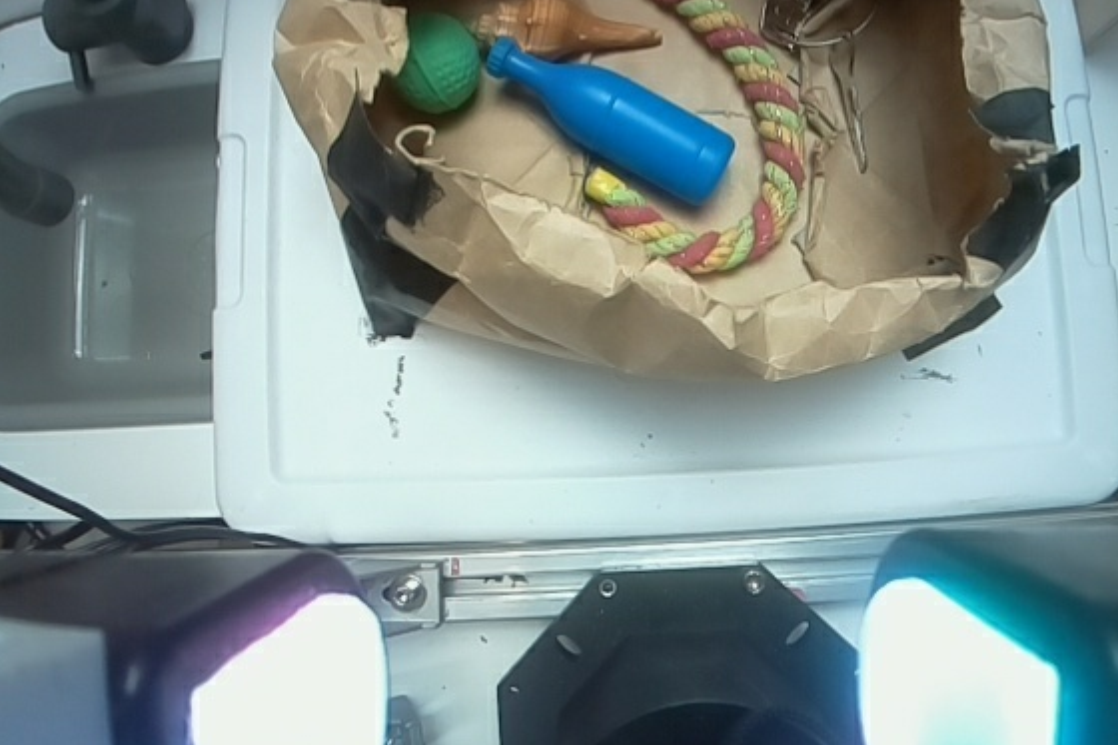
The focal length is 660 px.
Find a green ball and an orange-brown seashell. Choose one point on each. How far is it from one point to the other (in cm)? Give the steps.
Green ball: at (442, 64), depth ≈ 26.9 cm
Orange-brown seashell: at (569, 26), depth ≈ 28.4 cm
Gap in the image plane ≈ 5.7 cm
Depth gap = 28.4 − 26.9 = 1.5 cm
Straight-line distance = √(gap in the image plane² + depth gap²) = √(5.7² + 1.5²) = 5.9 cm
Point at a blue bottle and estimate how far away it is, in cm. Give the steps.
Pixel: (623, 122)
Edges: (490, 49), (720, 177)
Size in pixels = √((720 − 490)² + (177 − 49)²) = 263 px
True size ≈ 11.1 cm
Distance = focal length × true size ÷ size in pixels = 660 × 11.1 ÷ 263 = 27.9 cm
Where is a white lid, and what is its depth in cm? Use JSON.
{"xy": [691, 428], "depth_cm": 29.6}
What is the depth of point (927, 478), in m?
0.294
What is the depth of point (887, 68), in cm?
29.1
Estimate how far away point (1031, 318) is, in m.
0.301
